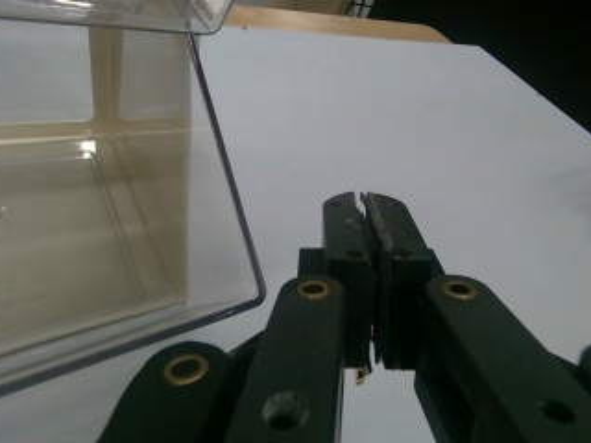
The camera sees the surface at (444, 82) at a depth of forty-nine centimetres.
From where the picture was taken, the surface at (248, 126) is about thirty-one centimetres away.
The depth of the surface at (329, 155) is thirty-one centimetres.
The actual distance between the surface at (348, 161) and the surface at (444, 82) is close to twenty-six centimetres.
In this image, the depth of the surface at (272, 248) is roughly twenty-three centimetres.
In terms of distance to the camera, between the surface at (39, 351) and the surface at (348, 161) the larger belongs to the surface at (348, 161).
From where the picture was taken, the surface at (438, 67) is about fifty-two centimetres away.
